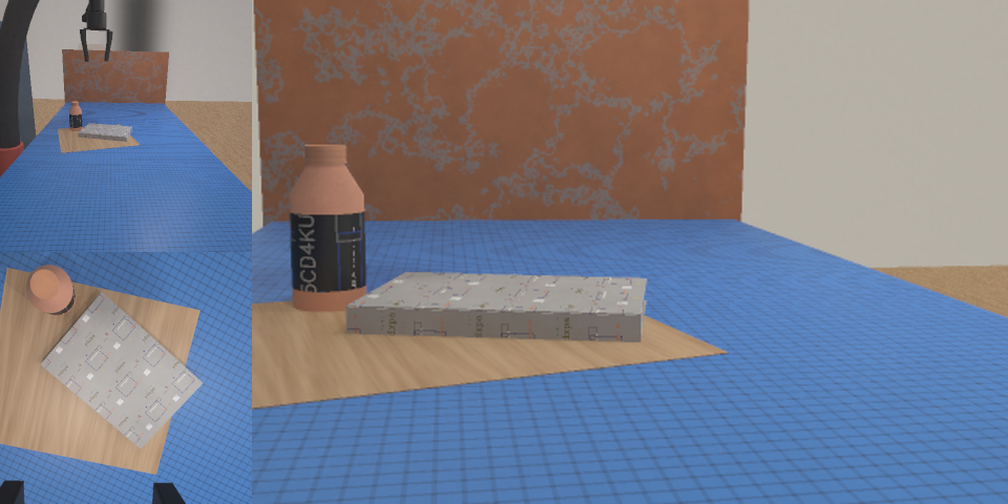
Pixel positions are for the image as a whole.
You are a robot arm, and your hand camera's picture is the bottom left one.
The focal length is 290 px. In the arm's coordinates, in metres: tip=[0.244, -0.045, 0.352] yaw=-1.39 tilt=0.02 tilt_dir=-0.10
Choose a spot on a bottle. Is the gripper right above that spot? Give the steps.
Bottle: pixel (51, 290)
Spot straight below the gripper: (89, 387)
Offset right in the image: about -0.040 m
Offset up in the image: about 0.124 m
Image right, in the arm's axes = (cos(yaw), sin(yaw)) = (cos(-1.39), sin(-1.39)) = (0.180, -0.984)
Image up, in the arm's axes = (-sin(yaw), cos(yaw)) = (0.984, 0.180)
Move = offset right * image right + offset up * image up = -0.040 * (0.180, -0.984) + 0.124 * (0.984, 0.180) = (0.115, 0.062) m
New position = tip + move = (0.244, -0.045) + (0.115, 0.062) = (0.359, 0.017) m
Length of the move = sqrt(0.115^2 + 0.062^2) = 0.131 m
Lined up (within 0.02 m)? 0.131 >= 0.02, so no
